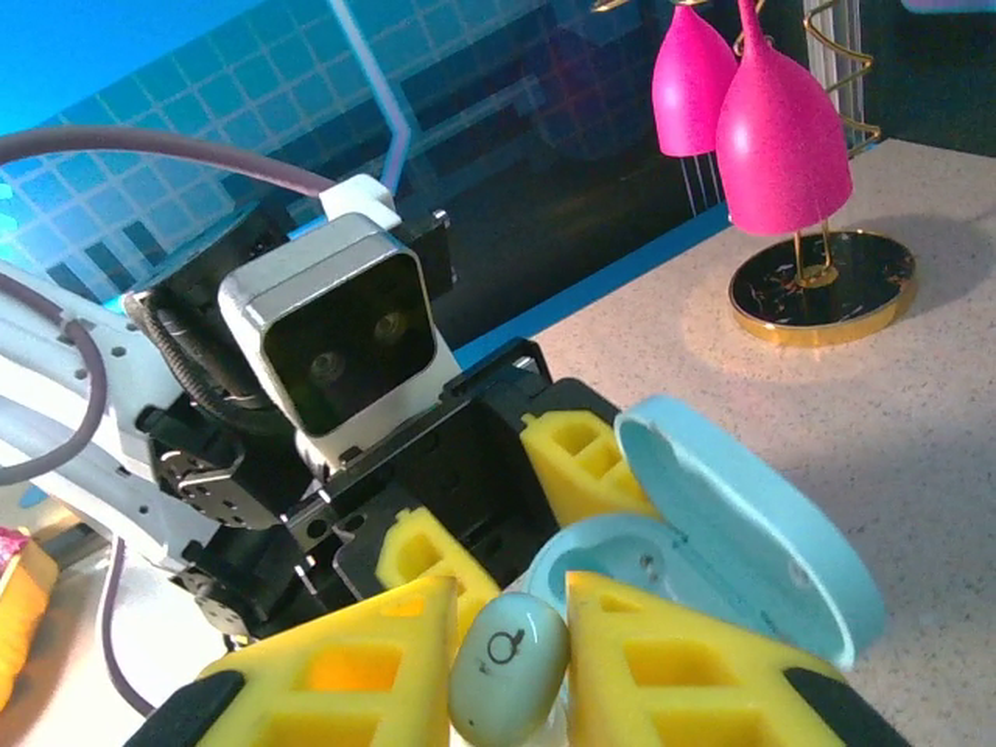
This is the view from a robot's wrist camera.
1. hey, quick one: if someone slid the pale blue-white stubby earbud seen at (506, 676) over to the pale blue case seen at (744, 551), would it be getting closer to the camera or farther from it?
farther
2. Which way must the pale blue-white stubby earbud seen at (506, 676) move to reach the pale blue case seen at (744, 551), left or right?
right
